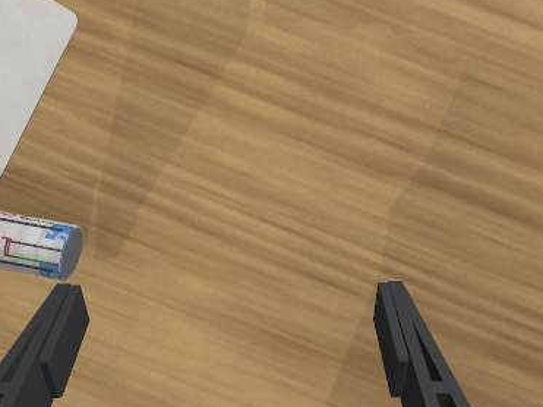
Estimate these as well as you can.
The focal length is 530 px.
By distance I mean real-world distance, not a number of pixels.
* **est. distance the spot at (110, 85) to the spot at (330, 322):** 0.09m
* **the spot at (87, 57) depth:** 0.13m
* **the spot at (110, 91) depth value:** 0.13m
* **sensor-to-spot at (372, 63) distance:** 0.13m
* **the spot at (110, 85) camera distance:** 0.13m
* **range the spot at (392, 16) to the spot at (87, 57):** 0.08m
